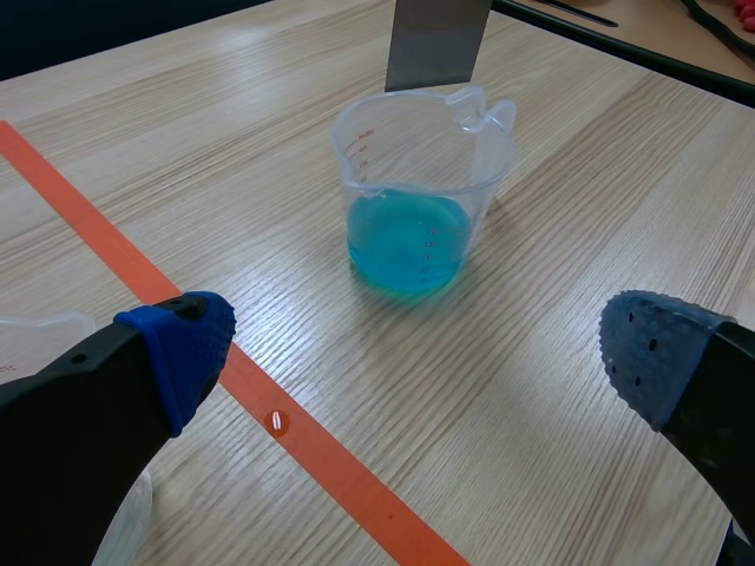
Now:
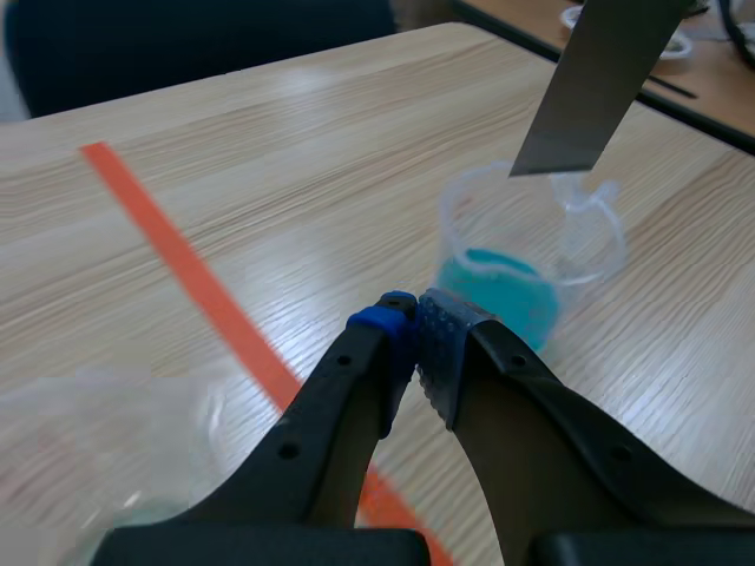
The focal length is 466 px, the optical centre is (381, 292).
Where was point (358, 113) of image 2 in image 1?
[274, 70]
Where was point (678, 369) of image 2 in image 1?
[596, 279]
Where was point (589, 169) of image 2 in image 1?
[468, 78]
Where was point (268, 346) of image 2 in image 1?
hidden
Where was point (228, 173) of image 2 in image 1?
[140, 140]
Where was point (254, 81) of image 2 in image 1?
[164, 48]
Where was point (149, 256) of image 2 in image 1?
[60, 227]
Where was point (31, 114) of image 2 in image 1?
out of view
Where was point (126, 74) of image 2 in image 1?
[24, 50]
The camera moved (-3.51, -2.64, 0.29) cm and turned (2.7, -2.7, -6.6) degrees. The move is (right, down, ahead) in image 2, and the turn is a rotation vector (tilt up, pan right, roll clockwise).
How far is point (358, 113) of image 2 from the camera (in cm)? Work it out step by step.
In image 1: (274, 70)
Lens distortion: small
Without the rotation = (274, 70) rotated by (-2.7, 2.7, 6.6) degrees = (323, 89)
Parallax in x = 323 - 358 = -35 px
Pixels from centre = 323 - 381 = -58 px
Depth = (focal length * move right - pixels from centre * move ahead) / parallax = (466 * (-3.51) - (-58) * 0.29) / (-35) = (-1635.66 - (-16.82)) / (-35) = -1618.84 / (-35) = 46.3 cm
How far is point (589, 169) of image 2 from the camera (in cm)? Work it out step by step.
In image 1: (468, 78)
Lens distortion: small
Without the rotation = (468, 78) rotated by (-2.7, 2.7, 6.6) degrees = (512, 114)
Parallax in x = 512 - 589 = -77 px
Pixels from centre = 512 - 381 = 131 px
Depth = (focal length * move right - pixels from centre * move ahead) / parallax = (466 * (-3.51) - 131 * 0.29) / (-77) = (-1635.66 - 37.99) / (-77) = -1673.65 / (-77) = 21.7 cm
